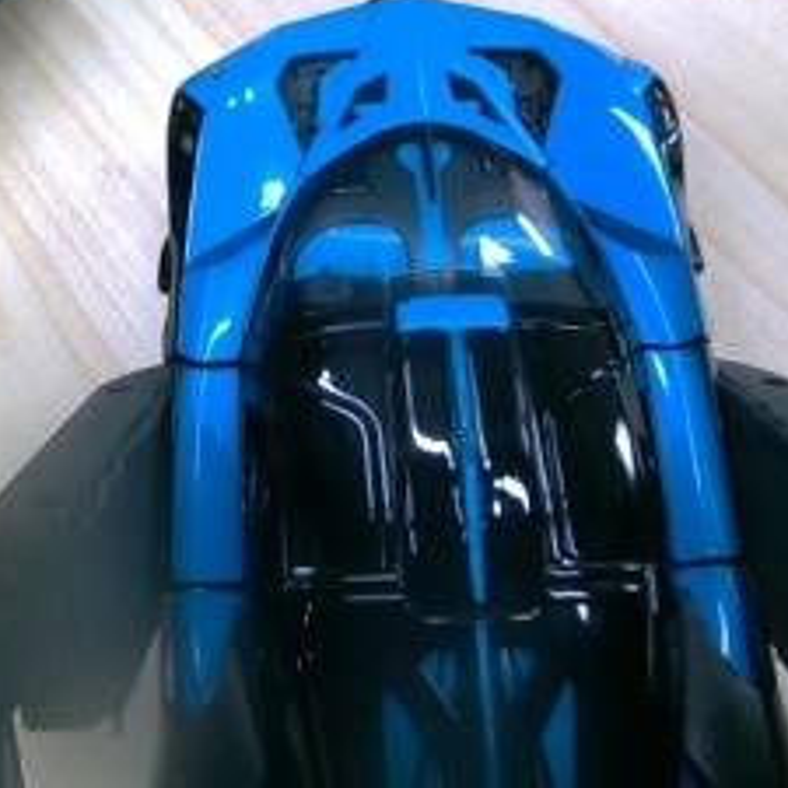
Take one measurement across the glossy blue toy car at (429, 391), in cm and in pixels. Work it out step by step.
Physical size ~ 5.5 cm
Endpoints: (175, 396), (711, 386)
Size in pixels = sqrt((711 - 175)**2 + (396 - 386)**2) = 536 px
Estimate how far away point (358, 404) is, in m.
0.072
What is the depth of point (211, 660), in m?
0.068
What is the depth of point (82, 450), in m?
0.072
